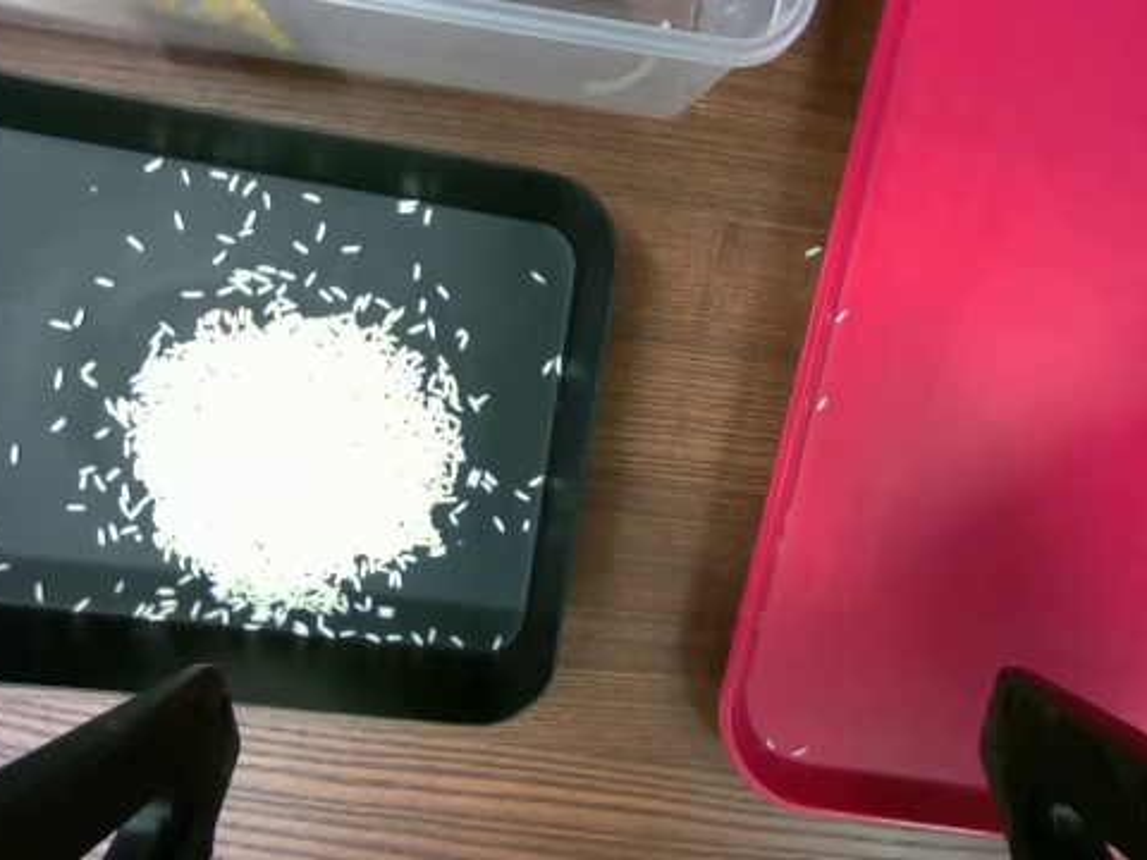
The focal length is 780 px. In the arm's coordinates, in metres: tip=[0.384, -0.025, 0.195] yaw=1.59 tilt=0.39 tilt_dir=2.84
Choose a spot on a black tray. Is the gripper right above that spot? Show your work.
Black tray: at (5, 192)
Going straight down, the gripper lands at: (543, 473)
Gap right in the picture ~ -0.182 m
Gap up in the picture ~ 0.099 m
Picture right, in the arm's axes = (cos(yaw), sin(yaw)) = (cos(1.59), sin(1.59)) = (-0.019, 1.000)
Picture up, in the arm's axes = (-sin(yaw), cos(yaw)) = (-1.000, -0.019)
Move = gap right * picture right + gap up * picture up = -0.182 * (-0.019, 1.000) + 0.099 * (-1.000, -0.019) = (-0.096, -0.184) m
Target = tip + move = (0.384, -0.025) + (-0.096, -0.184) = (0.288, -0.209) m
Distance to move = sqrt((-0.096)**2 + (-0.184)**2) = 0.208 m
Lined up (within 0.02 m)? 0.208 >= 0.02, so no
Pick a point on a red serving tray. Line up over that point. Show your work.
Red serving tray: at (1078, 455)
Going straight down, the gripper lands at: (543, 473)
Gap right in the picture ~ 0.226 m
Gap up in the picture ~ 0.006 m
Picture right, in the arm's axes = (cos(yaw), sin(yaw)) = (cos(1.59), sin(1.59)) = (-0.019, 1.000)
Picture up, in the arm's axes = (-sin(yaw), cos(yaw)) = (-1.000, -0.019)
Move = gap right * picture right + gap up * picture up = 0.226 * (-0.019, 1.000) + 0.006 * (-1.000, -0.019) = (-0.010, 0.226) m
Target = tip + move = (0.384, -0.025) + (-0.010, 0.226) = (0.374, 0.201) m
Distance to move = sqrt((-0.010)**2 + 0.226**2) = 0.226 m
Lined up already (within 0.02 m)? 0.226 >= 0.02, so no
